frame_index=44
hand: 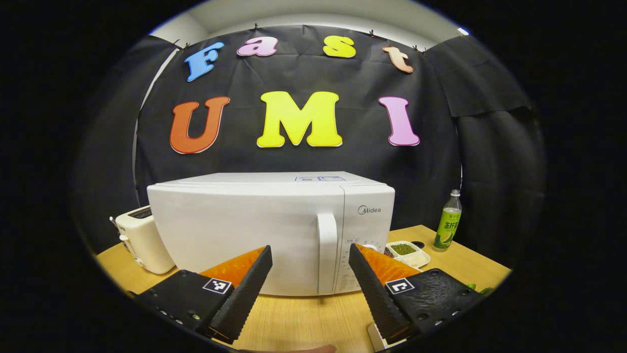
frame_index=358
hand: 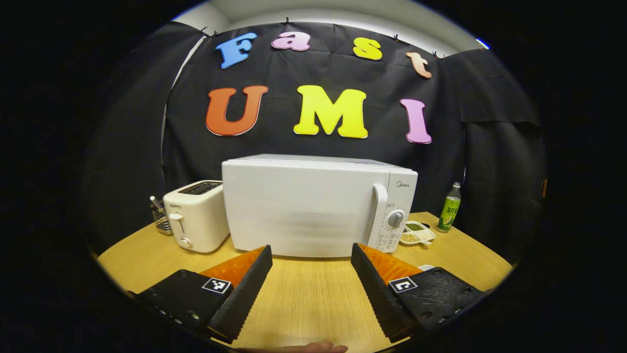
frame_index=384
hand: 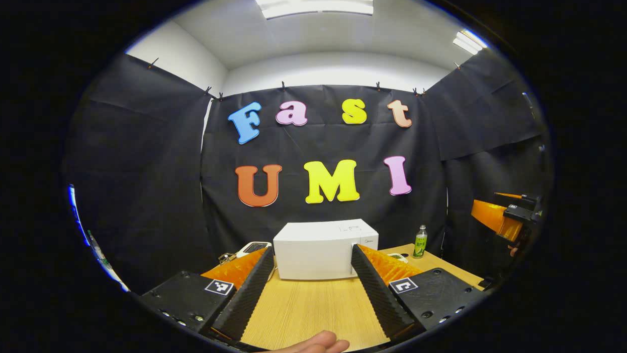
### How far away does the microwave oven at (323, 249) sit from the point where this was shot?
20.6 inches.

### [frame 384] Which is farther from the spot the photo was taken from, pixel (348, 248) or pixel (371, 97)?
Pixel (371, 97).

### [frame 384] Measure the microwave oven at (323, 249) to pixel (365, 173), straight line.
24.2 inches.

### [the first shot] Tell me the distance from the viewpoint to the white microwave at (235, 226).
7.0 inches.

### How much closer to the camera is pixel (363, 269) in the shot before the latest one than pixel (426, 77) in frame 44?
19.0 inches.

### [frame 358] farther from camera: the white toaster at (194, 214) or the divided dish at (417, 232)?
The divided dish.

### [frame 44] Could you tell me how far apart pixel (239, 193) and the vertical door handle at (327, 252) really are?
5.2 inches.

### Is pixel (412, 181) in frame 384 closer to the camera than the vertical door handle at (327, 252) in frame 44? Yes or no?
No.

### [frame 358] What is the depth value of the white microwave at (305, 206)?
11.3 inches.

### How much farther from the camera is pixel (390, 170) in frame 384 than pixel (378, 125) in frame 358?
10.7 inches.

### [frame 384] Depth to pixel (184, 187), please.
28.6 inches.

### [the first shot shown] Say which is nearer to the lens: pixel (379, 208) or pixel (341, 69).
Pixel (379, 208).

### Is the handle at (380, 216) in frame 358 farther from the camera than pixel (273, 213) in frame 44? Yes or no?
Yes.

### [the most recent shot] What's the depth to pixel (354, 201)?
37.1 inches.

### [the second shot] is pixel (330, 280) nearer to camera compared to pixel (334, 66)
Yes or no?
Yes.

